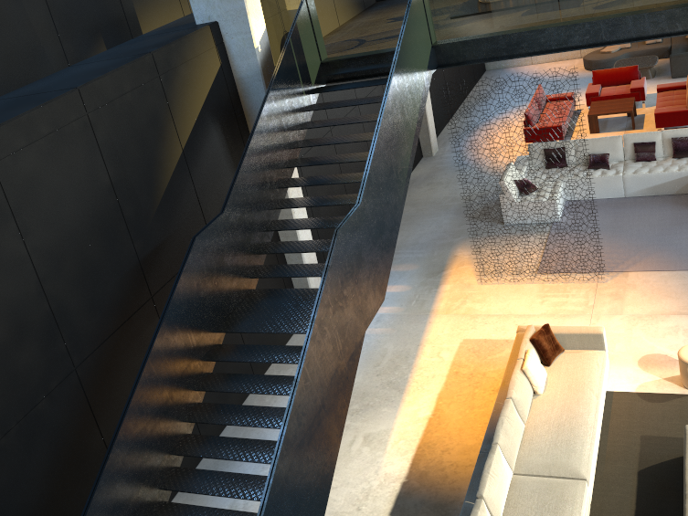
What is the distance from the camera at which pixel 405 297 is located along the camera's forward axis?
41.9 ft

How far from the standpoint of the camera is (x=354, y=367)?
8.27 metres

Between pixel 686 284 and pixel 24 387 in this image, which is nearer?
pixel 24 387

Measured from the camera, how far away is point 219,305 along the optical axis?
361 inches

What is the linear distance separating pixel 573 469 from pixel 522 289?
4.30m

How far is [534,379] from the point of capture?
925cm

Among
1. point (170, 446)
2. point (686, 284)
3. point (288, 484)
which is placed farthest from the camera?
point (686, 284)

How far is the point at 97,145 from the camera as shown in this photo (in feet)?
28.3

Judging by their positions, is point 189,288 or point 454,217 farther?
point 454,217

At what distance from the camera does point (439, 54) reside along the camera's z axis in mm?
11049

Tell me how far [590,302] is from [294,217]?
173 inches

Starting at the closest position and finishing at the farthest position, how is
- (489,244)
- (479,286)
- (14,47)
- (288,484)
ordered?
1. (288,484)
2. (14,47)
3. (479,286)
4. (489,244)

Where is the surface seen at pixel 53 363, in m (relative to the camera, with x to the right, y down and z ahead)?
(-2.88, 1.03, 8.06)

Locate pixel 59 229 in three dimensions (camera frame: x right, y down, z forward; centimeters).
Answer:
(-289, -29, 812)

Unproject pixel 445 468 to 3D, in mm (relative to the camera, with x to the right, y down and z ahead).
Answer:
(1119, 2301, 9189)

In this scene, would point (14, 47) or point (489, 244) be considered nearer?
point (14, 47)

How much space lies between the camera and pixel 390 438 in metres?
9.83

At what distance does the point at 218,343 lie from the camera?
9.13 meters

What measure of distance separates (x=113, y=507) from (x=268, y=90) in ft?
17.5

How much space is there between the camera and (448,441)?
9558 mm

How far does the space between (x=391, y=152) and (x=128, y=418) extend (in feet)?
13.6

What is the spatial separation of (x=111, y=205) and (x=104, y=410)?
2.20 meters

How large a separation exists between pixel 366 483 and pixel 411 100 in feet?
15.2
